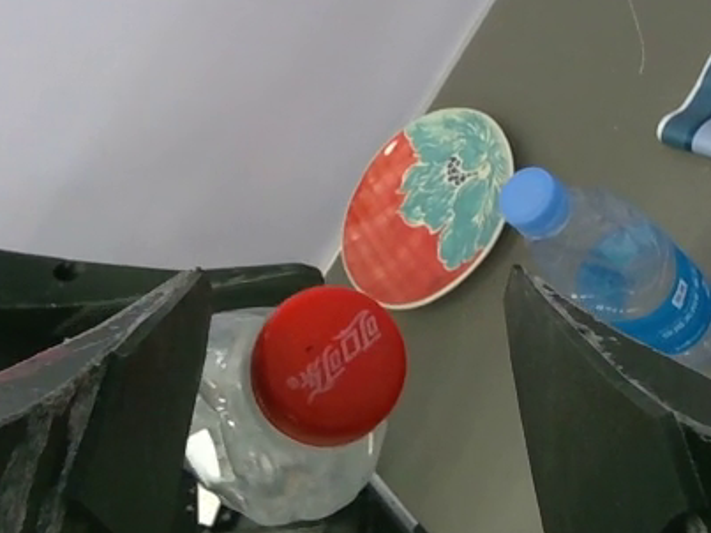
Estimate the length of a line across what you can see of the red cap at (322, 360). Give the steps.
True size ≈ 2.8 cm
Endpoints: (275, 313), (382, 420)
Size in the image = √((382 - 275)² + (420 - 313)²) = 151 px
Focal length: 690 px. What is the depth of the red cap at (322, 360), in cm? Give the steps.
Depth = focal length × true size / size in the image = 690 × 2.8 / 151 = 12.8 cm
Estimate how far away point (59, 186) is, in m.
0.68
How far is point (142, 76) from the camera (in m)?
0.69
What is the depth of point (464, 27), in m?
0.87
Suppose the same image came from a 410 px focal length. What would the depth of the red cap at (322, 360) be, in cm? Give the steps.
Depth = focal length × true size / size in the image = 410 × 2.8 / 151 = 7.6 cm
